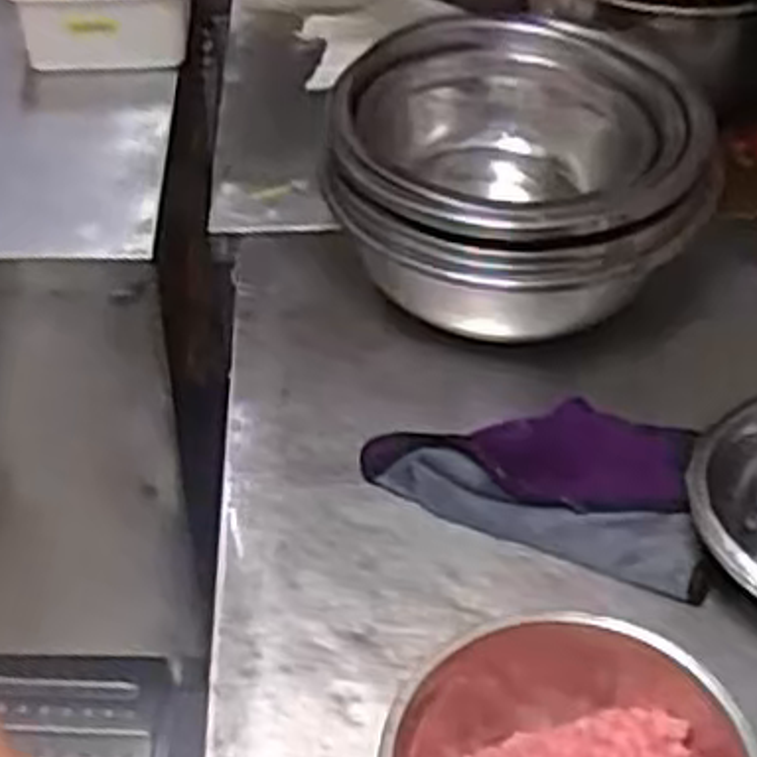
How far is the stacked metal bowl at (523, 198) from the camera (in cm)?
91.6
